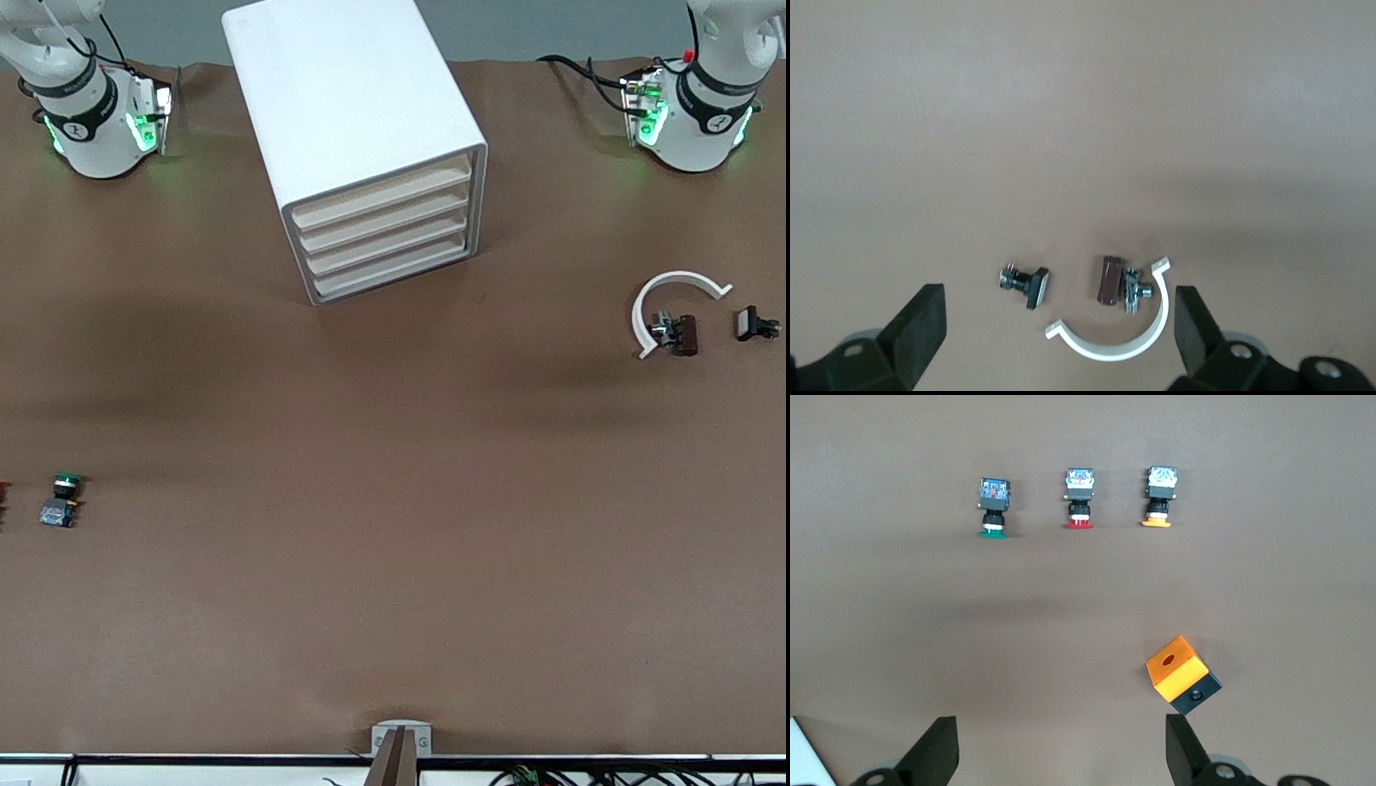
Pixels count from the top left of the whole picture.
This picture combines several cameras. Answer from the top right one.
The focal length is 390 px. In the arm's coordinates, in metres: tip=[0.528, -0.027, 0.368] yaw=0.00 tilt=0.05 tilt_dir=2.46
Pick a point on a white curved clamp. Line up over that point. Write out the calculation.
White curved clamp: at (1126, 342)
Going straight down, the gripper lands at: (1088, 189)
Error right in the picture ~ 0.051 m
Error up in the picture ~ -0.222 m
Picture right, in the arm's axes = (cos(yaw), sin(yaw)) = (cos(0.00), sin(0.00)) = (1.000, 0.000)
Picture up, in the arm's axes = (-sin(yaw), cos(yaw)) = (0.000, 1.000)
Move = error right * picture right + error up * picture up = 0.051 * (1.000, 0.000) + (-0.222) * (0.000, 1.000) = (0.051, -0.222) m
Goal = tip + move = (0.528, -0.027) + (0.051, -0.222) = (0.579, -0.249) m
Distance to move = sqrt(0.051**2 + (-0.222)**2) = 0.228 m
Lined up before moving (within 0.02 m)? 0.228 >= 0.02, so no
